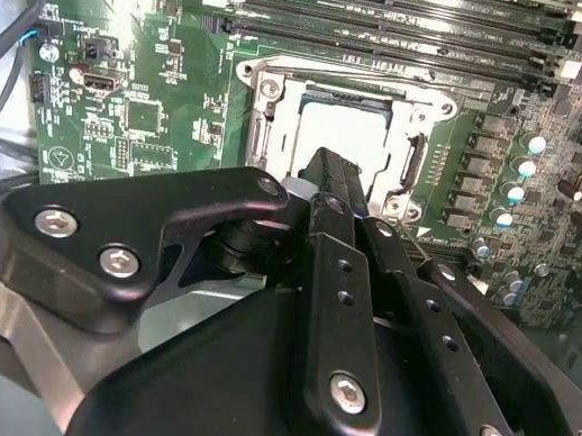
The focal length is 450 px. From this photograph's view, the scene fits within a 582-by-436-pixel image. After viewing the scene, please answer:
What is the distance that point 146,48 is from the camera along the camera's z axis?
0.20 meters

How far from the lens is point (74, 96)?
0.21 m

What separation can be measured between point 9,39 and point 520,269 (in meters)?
0.27

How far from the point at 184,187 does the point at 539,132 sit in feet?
0.62

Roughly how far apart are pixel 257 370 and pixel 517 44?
7.48 inches

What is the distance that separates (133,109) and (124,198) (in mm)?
143

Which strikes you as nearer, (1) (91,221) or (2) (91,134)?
(1) (91,221)

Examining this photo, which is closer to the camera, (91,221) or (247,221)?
(91,221)

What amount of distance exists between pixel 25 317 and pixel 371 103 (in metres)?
0.17

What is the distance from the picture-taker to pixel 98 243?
2.83 inches

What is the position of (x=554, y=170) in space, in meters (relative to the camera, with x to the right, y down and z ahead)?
(0.135, -0.024, 0.222)

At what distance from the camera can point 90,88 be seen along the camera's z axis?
207 mm

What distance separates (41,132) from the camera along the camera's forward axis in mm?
218

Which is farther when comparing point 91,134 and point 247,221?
point 91,134

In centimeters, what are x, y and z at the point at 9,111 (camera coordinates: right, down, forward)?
(-14.4, -5.5, 22.7)

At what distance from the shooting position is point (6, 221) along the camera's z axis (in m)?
0.07

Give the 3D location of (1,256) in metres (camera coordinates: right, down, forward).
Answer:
(-0.044, 0.006, 0.068)

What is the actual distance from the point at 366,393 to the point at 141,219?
0.05m

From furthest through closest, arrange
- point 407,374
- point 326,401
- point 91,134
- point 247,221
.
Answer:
point 91,134, point 247,221, point 407,374, point 326,401

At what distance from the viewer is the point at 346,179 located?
151 millimetres

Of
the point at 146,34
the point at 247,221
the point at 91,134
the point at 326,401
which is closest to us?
the point at 326,401

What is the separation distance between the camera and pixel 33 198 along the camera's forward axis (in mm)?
73

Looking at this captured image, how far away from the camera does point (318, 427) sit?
6.0cm
